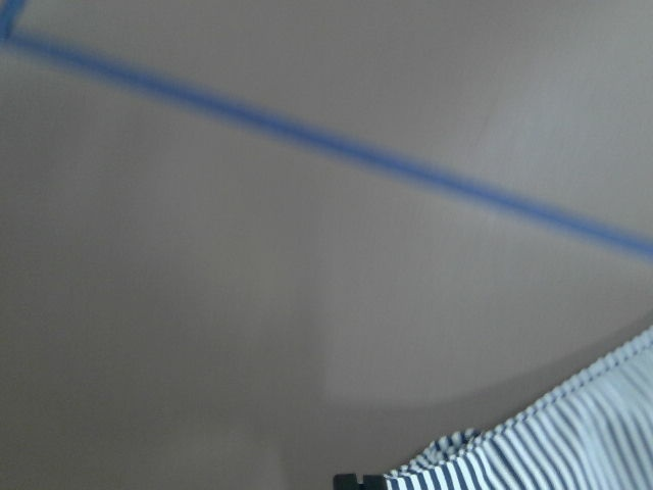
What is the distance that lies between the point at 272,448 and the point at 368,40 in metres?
0.231

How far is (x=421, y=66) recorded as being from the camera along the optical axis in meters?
0.283

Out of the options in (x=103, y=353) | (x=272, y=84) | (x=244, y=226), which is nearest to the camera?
(x=103, y=353)

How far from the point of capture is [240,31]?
27.3cm

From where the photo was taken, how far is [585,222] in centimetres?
26.7

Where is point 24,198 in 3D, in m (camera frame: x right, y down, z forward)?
(-0.144, -0.024, 0.226)

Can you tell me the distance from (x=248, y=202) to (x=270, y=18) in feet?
0.387

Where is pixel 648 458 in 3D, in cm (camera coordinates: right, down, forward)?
(15.7, 10.3, 23.0)

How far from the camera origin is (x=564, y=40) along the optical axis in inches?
12.08

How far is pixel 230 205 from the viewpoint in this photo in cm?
24.0

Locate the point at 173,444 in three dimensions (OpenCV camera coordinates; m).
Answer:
(-0.066, 0.084, 0.203)

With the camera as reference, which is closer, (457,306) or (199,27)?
(457,306)

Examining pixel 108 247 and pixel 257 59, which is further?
pixel 257 59

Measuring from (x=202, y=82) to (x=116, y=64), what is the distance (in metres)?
0.046

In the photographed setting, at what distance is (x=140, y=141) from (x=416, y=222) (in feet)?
0.490

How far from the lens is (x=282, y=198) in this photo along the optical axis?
246mm

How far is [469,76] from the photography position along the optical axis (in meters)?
0.286

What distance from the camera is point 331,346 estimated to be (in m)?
0.226

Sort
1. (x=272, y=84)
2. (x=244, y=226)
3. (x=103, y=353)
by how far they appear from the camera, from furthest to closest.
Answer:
(x=272, y=84) → (x=244, y=226) → (x=103, y=353)

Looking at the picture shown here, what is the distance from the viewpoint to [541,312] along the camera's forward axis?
0.247 m

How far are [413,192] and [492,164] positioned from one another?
0.168 feet

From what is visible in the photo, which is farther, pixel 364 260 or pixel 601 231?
pixel 601 231

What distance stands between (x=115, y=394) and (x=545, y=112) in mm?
278
